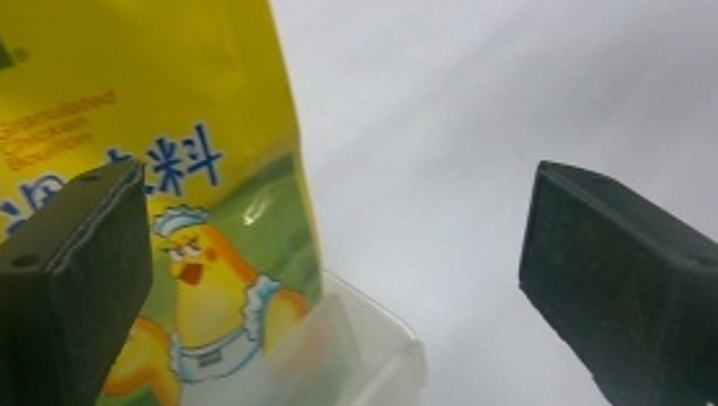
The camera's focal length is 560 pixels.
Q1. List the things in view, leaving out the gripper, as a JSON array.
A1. ["yellow seasoning packet", "translucent plastic container", "white surface"]

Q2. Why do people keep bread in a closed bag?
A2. To stop it drying out

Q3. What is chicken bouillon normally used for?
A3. It is used to add savoury flavour to soups and other dishes.

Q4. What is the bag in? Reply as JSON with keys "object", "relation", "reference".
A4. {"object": "bag", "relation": "in", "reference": "clear plastic container"}

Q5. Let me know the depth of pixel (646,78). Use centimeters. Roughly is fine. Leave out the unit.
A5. 34

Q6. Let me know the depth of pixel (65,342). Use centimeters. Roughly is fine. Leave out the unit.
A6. 7

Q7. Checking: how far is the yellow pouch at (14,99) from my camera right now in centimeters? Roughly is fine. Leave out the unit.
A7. 12

